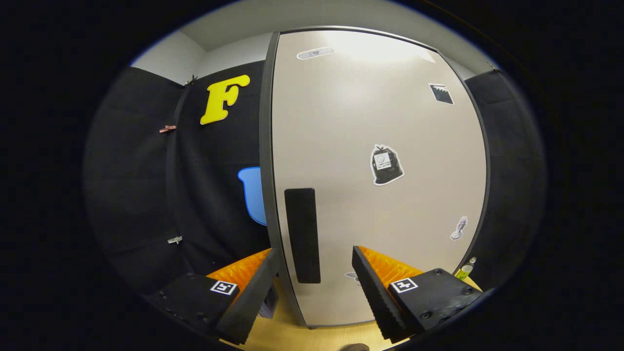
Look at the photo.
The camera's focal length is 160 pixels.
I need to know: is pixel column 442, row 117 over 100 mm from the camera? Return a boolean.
True
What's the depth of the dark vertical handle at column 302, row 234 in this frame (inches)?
6.9 in, roughly.
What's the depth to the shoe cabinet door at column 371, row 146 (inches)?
6.6 in or so.
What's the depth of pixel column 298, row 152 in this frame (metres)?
I'd estimate 0.171 m.
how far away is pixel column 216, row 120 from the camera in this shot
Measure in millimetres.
About 601 mm from the camera.
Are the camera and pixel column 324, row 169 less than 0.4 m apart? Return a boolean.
True
